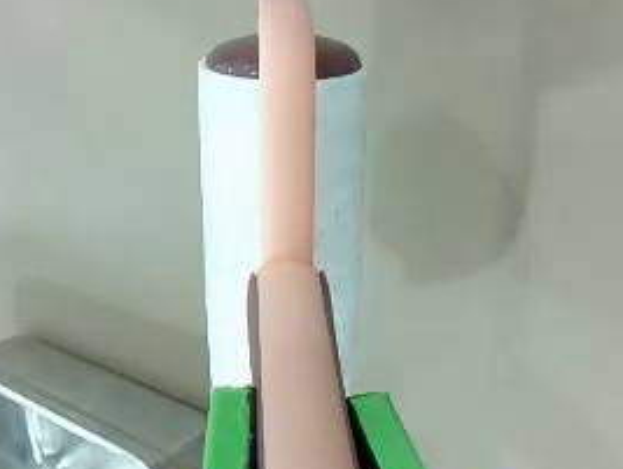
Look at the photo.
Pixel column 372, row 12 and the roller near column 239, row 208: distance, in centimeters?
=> about 11.6 cm
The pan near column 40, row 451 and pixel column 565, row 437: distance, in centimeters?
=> about 33.0 cm
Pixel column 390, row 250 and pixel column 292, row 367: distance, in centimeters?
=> about 16.7 cm
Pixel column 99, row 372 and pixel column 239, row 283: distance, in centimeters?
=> about 24.1 cm
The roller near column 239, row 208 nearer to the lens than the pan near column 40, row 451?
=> yes
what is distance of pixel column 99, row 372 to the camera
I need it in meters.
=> about 0.416 m
